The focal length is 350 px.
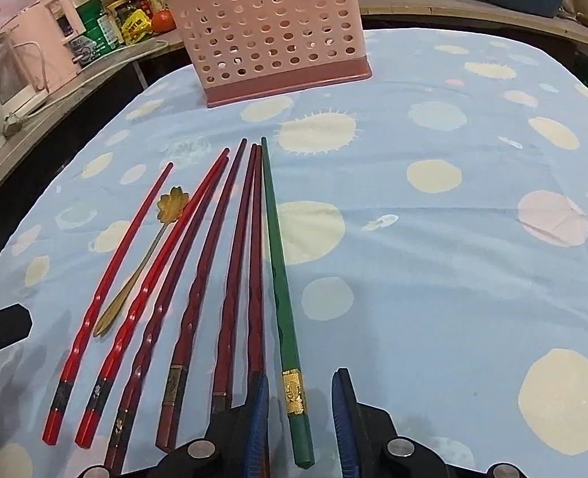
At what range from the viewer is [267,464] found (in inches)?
4.43

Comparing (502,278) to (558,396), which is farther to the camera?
(502,278)

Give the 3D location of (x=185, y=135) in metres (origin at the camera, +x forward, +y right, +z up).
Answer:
(0.330, -0.108, 0.106)

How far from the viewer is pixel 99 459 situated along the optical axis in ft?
0.410

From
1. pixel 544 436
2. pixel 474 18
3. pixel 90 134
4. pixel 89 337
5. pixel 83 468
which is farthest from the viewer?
pixel 90 134

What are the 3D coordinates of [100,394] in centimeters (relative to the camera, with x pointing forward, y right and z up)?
(14.7, -10.2, -7.6)

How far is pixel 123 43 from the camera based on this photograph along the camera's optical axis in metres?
0.874

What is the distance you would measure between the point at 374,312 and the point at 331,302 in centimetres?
2.1

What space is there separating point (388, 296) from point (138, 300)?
0.137 m

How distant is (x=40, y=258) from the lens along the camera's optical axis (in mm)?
259

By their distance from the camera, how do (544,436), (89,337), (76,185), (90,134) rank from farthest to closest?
(90,134) → (76,185) → (89,337) → (544,436)

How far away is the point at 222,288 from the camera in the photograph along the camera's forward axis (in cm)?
18.1

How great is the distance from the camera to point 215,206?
23.2 cm

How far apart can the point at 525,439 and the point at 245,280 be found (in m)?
0.152

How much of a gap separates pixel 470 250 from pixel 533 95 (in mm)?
238

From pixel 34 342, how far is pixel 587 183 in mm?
402

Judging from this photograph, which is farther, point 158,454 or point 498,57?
point 498,57

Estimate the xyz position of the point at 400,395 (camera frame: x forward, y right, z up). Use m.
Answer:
(0.122, 0.042, -0.060)

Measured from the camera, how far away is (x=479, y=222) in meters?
0.171

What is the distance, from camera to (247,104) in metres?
0.343

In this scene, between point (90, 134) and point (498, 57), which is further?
point (90, 134)

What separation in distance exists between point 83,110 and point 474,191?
716 millimetres

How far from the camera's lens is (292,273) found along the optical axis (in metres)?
0.177
